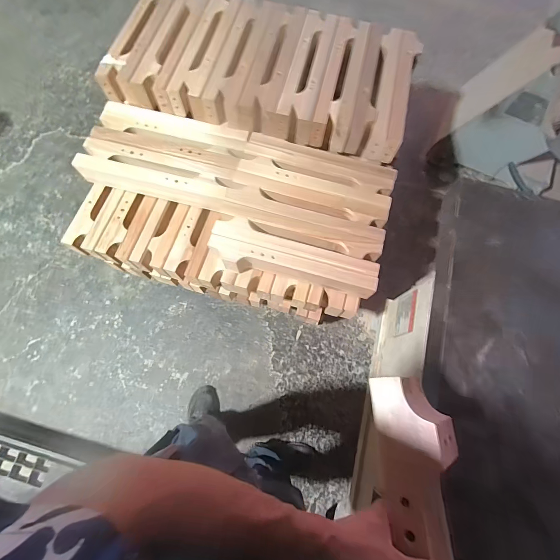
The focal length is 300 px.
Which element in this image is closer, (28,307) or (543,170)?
(28,307)

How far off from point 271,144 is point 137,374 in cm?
108.3

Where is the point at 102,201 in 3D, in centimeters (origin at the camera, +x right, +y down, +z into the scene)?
(-62.3, -27.6, 103.9)

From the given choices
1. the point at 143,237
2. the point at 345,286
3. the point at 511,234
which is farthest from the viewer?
the point at 143,237

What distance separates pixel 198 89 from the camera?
37.38 inches

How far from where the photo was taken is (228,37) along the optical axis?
1.028 m

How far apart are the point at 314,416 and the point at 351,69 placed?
1319 millimetres

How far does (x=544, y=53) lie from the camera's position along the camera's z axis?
1.235 metres

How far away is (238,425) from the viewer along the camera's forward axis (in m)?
1.208

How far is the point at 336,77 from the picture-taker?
100.3cm

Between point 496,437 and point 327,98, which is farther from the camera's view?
point 327,98

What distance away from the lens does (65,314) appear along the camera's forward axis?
1347mm

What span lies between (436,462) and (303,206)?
0.763m

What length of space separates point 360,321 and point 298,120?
869 mm

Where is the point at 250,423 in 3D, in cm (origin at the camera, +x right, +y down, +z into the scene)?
(-12.3, 59.1, 121.4)

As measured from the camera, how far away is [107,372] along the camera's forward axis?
127.8cm

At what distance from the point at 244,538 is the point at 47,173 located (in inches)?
74.63

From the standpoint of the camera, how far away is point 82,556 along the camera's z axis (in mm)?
174

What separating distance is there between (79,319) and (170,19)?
49.31 inches

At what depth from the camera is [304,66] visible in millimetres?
1001

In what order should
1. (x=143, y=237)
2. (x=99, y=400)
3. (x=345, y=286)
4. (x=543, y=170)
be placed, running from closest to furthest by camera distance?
(x=345, y=286) → (x=143, y=237) → (x=99, y=400) → (x=543, y=170)

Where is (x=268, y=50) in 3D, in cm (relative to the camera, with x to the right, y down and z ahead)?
(-4.0, -78.2, 100.9)

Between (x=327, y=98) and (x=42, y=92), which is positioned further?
(x=42, y=92)
